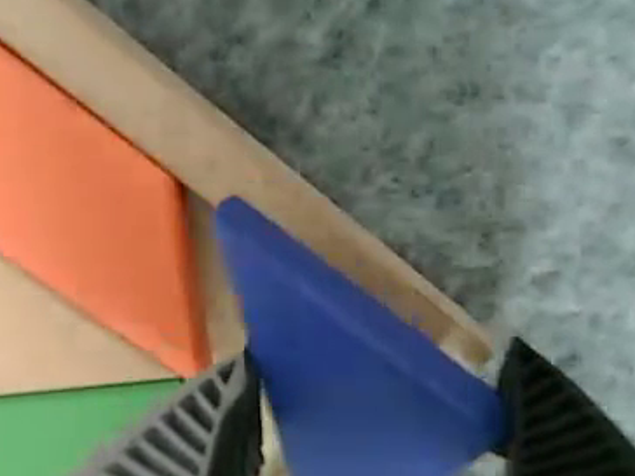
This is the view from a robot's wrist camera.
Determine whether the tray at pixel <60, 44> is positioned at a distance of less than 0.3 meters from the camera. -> Yes.
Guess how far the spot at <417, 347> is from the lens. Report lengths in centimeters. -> 11.2
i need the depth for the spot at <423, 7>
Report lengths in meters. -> 0.134
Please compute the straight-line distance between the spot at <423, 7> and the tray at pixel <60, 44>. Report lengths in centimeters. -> 5.9
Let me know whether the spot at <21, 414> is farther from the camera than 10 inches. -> No.
